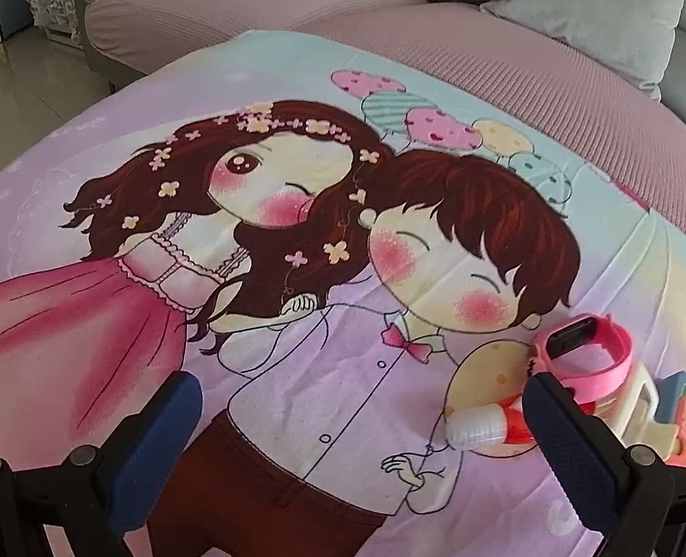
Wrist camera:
how much further is the surface at (505,97) than the surface at (435,333) from the cam
(a) 30.1 cm
(b) 51.2 cm
(c) 17.7 cm
(c) 17.7 cm
how much further is the surface at (547,177) than the surface at (137,402) from the cam
(a) 24.5 cm
(b) 11.7 cm
(b) 11.7 cm
how much further is the surface at (238,141) than the surface at (451,443) from the cam
(a) 18.5 cm
(b) 8.6 cm
(b) 8.6 cm
What's the depth of the surface at (389,524) in this frame?
(a) 7.6 cm
(b) 12.8 cm
(b) 12.8 cm
What's the length of the vector from the surface at (238,141) to the surface at (435,333)?
(a) 17.2 cm
(b) 26.4 cm
(a) 17.2 cm
What is the distance between the surface at (389,524) and the surface at (451,443), measured point to point?
(a) 12.7 cm
(b) 4.4 cm
(c) 7.4 cm
(b) 4.4 cm
